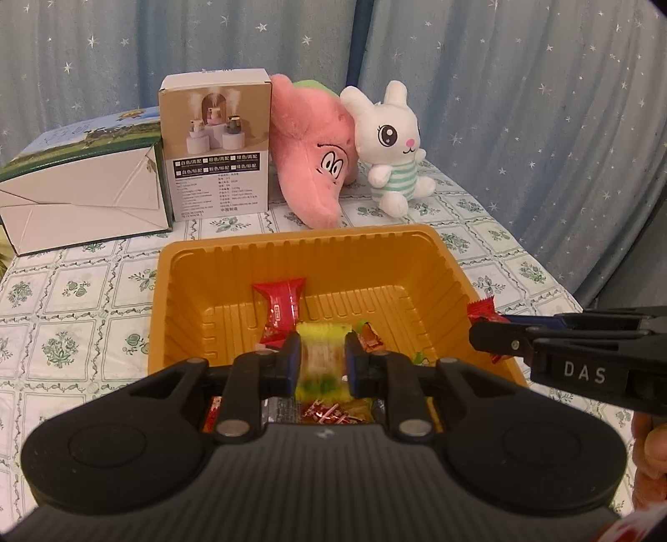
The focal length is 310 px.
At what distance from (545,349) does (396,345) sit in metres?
0.190

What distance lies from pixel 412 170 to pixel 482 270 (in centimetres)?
17.2

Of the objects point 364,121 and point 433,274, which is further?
point 364,121

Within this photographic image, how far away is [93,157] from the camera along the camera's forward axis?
0.872ft

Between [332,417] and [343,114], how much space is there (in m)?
0.365

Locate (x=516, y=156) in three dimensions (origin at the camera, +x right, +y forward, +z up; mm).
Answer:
(504, 669, 280)

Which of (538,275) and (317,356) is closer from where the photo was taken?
(317,356)

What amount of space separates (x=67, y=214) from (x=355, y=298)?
37.2 cm

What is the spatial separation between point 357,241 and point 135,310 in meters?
0.234

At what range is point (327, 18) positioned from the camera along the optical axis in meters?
0.413

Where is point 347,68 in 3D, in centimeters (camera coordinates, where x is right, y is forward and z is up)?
(4.4, 49.8, 36.5)

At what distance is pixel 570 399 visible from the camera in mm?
244

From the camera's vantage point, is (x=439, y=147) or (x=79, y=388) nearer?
(x=79, y=388)

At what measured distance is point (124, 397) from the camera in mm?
62

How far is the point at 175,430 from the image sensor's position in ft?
0.179

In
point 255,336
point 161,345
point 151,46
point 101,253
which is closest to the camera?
point 161,345

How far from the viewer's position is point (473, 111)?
2.013 feet

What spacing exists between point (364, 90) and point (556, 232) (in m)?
0.870

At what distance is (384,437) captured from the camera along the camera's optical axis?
57 mm

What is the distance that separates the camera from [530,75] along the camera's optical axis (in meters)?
0.523

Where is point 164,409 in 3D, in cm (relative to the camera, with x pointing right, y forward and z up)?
(-3.8, 6.2, -3.5)

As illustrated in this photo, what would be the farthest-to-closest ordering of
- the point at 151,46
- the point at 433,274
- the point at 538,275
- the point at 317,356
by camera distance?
the point at 151,46
the point at 538,275
the point at 433,274
the point at 317,356

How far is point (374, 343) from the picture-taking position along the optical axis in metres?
0.258
